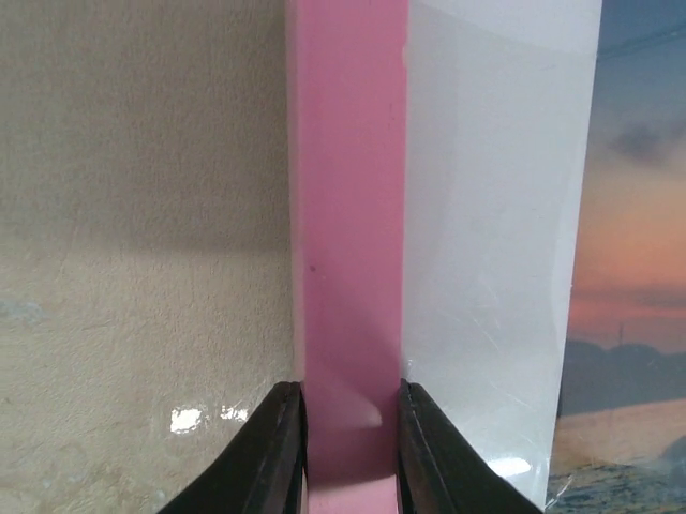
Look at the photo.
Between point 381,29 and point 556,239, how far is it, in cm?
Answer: 10.1 cm
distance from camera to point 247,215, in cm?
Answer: 13.6 cm
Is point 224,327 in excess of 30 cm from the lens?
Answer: no
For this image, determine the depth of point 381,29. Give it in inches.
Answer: 2.9 in
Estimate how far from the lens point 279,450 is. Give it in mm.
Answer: 65 mm
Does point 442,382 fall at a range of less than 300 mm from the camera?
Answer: yes
